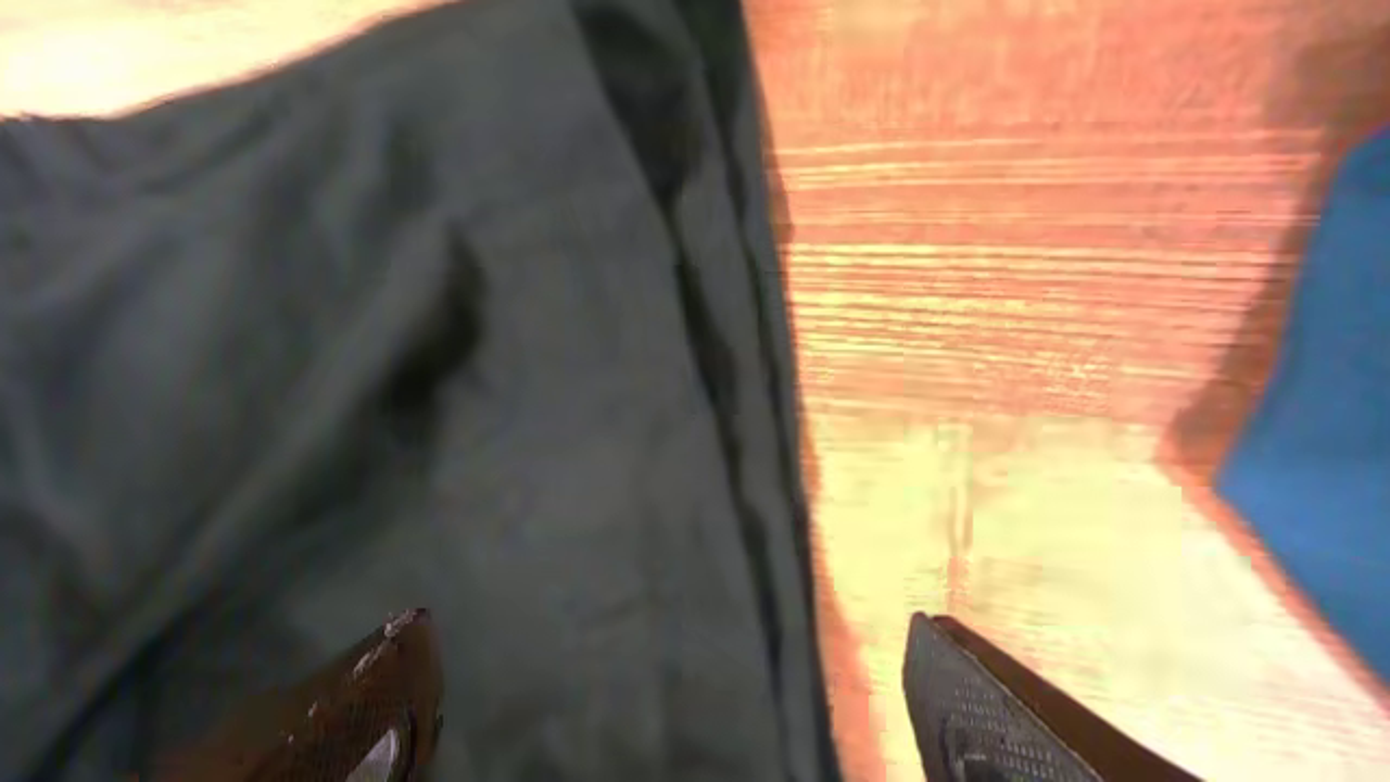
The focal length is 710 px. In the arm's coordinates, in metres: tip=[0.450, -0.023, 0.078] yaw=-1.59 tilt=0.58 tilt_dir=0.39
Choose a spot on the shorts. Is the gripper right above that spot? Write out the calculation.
Shorts: at (750, 437)
Spot straight below the gripper: (777, 558)
Offset right in the image ≈ -0.008 m
Offset up in the image ≈ 0.031 m
Image right, in the arm's axes = (cos(yaw), sin(yaw)) = (cos(-1.59), sin(-1.59)) = (-0.019, -1.000)
Image up, in the arm's axes = (-sin(yaw), cos(yaw)) = (1.000, -0.019)
Move = offset right × image right + offset up × image up = -0.008 × (-0.019, -1.000) + 0.031 × (1.000, -0.019) = (0.031, 0.007) m
Target = tip + move = (0.450, -0.023) + (0.031, 0.007) = (0.481, -0.016) m
Distance to move = √(0.031² + 0.007²) = 0.032 m
Lined up (within 0.02 m)? 0.032 ≥ 0.02, so no
